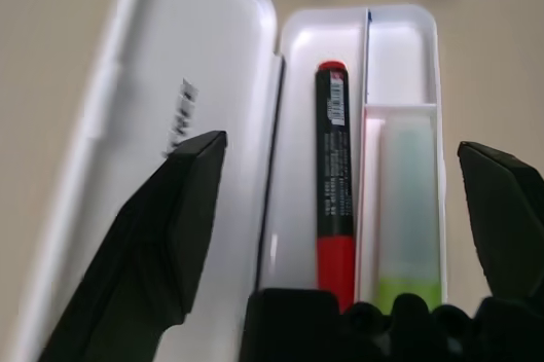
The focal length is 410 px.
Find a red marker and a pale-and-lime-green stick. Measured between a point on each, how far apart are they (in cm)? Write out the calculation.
Red marker: pixel (334, 184), depth: about 19.3 cm
Pale-and-lime-green stick: pixel (408, 209), depth: about 19.2 cm
Gap in the image plane: about 3.7 cm
Depth gap = 19.3 - 19.2 = 0.1 cm
Total distance = sqrt(gap in the image plane^2 + depth gap^2) = sqrt(3.7^2 + 0.1^2) = 3.7 cm
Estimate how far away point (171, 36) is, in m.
0.175
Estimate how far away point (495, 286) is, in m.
0.095
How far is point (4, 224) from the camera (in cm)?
23.1
